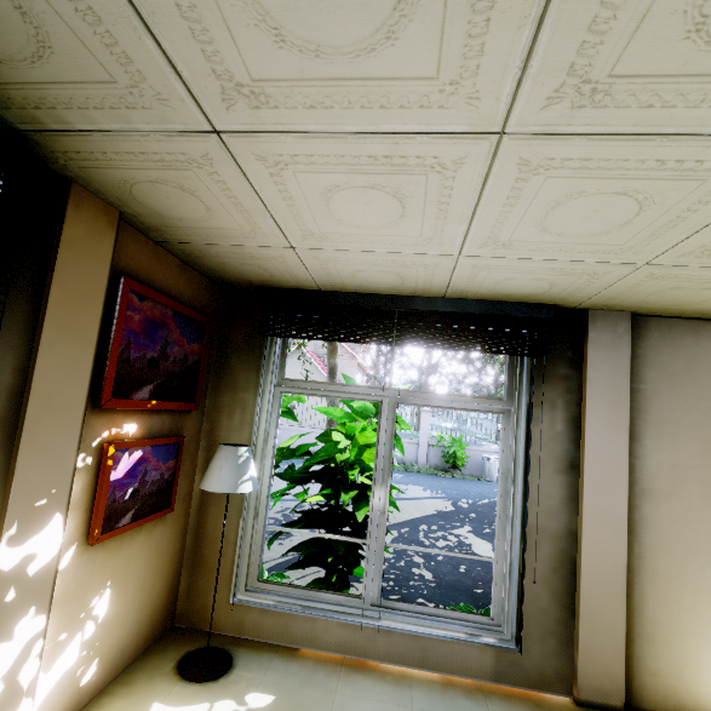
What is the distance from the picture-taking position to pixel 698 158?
1316 mm

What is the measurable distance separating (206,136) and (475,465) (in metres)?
16.1

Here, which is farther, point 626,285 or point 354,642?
point 354,642

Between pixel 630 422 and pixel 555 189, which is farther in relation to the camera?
pixel 630 422

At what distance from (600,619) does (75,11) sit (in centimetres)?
401

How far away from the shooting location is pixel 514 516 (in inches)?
113

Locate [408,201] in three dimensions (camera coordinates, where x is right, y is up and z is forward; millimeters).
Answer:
(239, 690, 1760)

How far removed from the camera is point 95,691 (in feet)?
7.43

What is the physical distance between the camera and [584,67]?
1.04m

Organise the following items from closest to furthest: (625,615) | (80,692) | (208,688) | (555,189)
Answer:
1. (555,189)
2. (80,692)
3. (208,688)
4. (625,615)

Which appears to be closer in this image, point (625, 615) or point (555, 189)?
point (555, 189)

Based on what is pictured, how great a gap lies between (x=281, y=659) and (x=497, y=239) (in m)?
3.19

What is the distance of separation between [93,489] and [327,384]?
172 centimetres

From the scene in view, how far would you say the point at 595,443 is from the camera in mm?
2836

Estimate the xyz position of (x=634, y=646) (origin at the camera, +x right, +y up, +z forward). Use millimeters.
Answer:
(1953, -2041, 2667)

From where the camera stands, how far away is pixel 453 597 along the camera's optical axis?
4789mm

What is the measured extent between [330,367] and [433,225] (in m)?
16.1

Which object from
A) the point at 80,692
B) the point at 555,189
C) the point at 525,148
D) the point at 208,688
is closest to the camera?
the point at 525,148

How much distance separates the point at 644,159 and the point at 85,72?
185 cm

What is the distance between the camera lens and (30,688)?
1789mm

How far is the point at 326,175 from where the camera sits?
1624 millimetres

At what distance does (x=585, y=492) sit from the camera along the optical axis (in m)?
2.79

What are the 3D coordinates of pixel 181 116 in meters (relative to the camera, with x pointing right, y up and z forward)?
(-0.61, 0.83, 1.37)
